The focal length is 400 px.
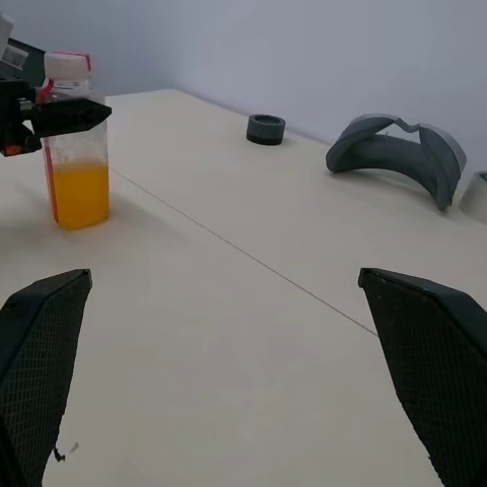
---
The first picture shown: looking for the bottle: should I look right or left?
Left
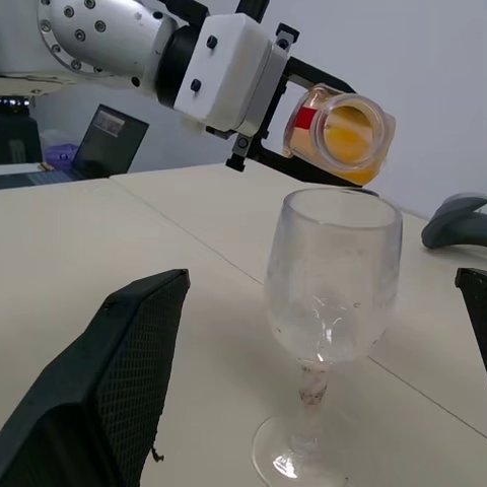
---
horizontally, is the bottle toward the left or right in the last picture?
Right
